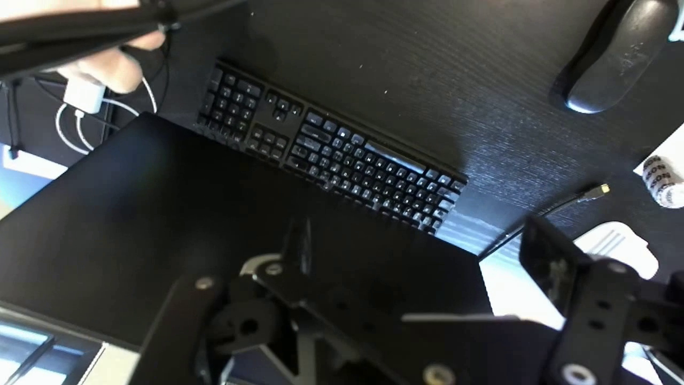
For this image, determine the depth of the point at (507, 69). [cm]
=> 57.5 centimeters
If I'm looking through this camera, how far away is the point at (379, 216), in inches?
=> 23.5 inches
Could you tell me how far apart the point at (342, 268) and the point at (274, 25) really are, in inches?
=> 13.8 inches
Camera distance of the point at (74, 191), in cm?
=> 38.0 centimeters
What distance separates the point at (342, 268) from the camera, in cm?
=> 46.8 centimeters
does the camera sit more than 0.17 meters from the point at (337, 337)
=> no
